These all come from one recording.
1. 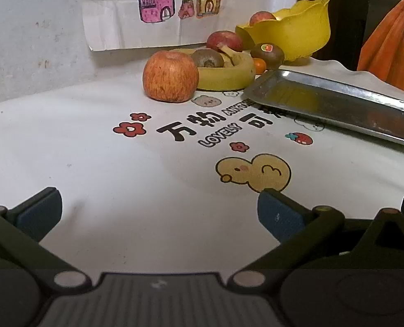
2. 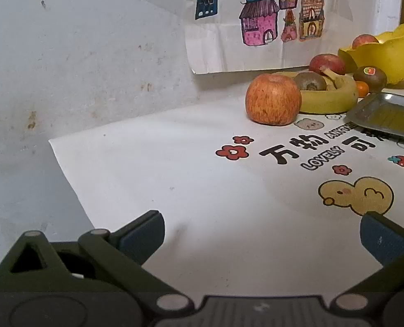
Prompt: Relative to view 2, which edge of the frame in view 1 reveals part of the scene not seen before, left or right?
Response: right

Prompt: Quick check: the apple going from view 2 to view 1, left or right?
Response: left

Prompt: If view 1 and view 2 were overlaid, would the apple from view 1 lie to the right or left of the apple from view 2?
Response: left

